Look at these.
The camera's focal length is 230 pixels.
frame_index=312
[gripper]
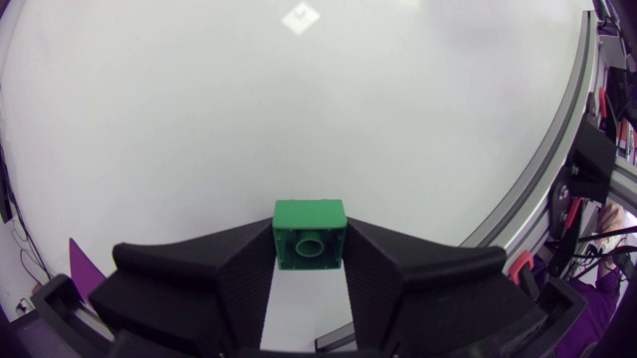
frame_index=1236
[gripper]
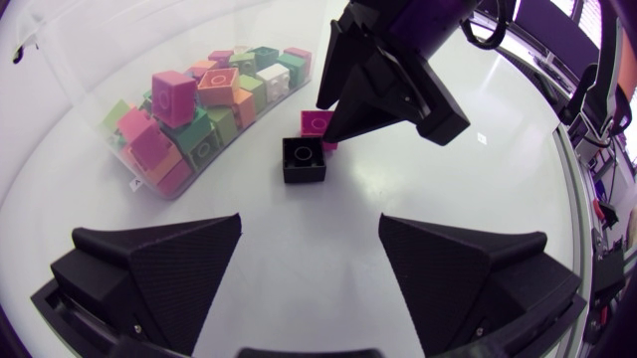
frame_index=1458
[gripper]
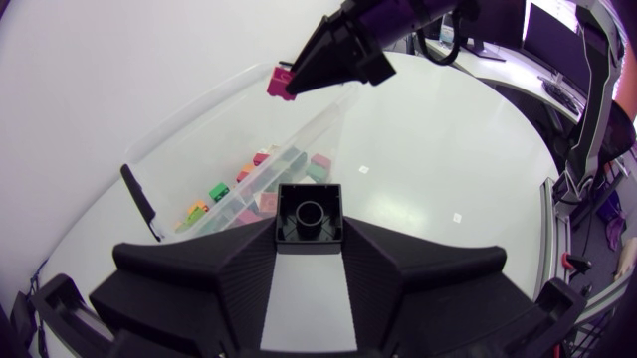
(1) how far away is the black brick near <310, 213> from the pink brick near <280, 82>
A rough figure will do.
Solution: 15 centimetres
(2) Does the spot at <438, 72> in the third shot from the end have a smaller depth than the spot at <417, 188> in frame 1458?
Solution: yep
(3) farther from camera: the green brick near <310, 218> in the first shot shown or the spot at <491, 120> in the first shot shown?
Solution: the spot at <491, 120> in the first shot shown
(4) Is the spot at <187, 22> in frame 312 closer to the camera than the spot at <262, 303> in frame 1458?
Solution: nope
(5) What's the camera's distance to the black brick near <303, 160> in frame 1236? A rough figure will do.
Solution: 17 centimetres
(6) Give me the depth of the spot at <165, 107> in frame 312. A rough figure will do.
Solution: 13 centimetres
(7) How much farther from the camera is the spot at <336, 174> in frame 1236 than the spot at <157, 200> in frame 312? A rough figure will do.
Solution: 4 centimetres
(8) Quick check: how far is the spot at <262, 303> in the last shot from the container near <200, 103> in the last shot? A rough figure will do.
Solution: 29 centimetres
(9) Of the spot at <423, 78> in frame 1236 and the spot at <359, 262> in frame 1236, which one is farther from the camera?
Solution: the spot at <359, 262> in frame 1236
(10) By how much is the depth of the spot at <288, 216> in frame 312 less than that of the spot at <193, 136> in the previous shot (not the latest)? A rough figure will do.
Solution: 6 centimetres
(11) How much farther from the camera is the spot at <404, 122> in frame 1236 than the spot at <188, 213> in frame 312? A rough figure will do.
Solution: 9 centimetres
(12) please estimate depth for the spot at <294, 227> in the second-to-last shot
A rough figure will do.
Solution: 16 centimetres
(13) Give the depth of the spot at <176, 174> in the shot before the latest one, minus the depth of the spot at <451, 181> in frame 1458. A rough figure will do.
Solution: -22 centimetres
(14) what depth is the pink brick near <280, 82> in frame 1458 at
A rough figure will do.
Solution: 22 centimetres
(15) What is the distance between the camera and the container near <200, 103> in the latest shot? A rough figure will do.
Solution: 29 centimetres
